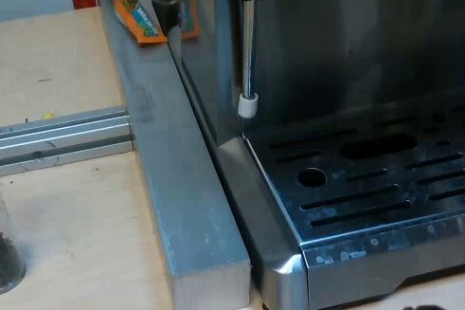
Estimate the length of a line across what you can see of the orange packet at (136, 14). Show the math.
Actual size: about 2.5 cm
Edge pixels: (124, 24), (144, 9)
Size in pixels = sqrt((144 - 124)^2 + (24 - 9)^2) = 25 px
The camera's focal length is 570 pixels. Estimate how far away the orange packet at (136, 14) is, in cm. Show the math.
Distance = focal length * actual size / size in pixels = 570 * 2.5 / 25 = 57.0 cm
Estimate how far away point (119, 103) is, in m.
0.556
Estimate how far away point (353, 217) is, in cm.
36.3
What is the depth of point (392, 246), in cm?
35.0
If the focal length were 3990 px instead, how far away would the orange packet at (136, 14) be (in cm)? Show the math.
Distance = focal length * actual size / size in pixels = 3990 * 2.5 / 25 = 399.0 cm
